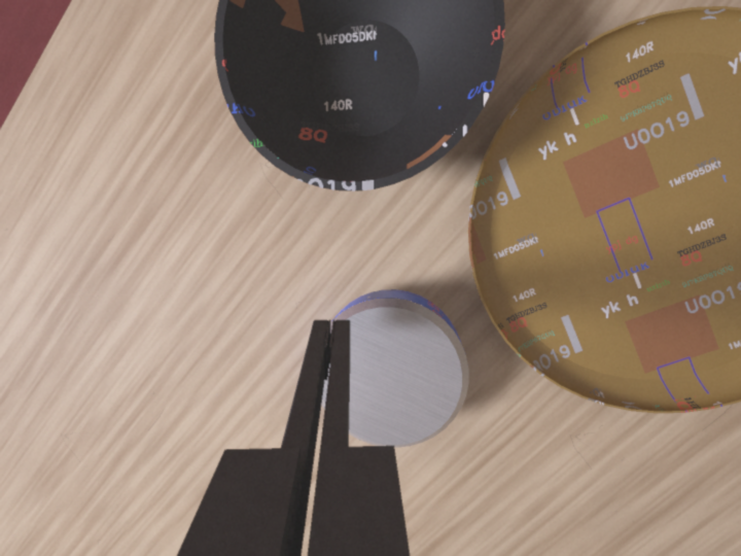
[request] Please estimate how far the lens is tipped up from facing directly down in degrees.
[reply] 10
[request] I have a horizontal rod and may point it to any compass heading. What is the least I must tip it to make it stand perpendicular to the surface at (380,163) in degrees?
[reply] 38
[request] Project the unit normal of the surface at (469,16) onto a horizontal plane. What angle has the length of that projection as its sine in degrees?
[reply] 55
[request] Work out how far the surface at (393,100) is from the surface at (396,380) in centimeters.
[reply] 15.2
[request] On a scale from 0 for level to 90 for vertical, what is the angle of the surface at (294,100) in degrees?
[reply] 47
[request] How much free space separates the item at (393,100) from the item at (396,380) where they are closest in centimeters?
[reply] 5.6
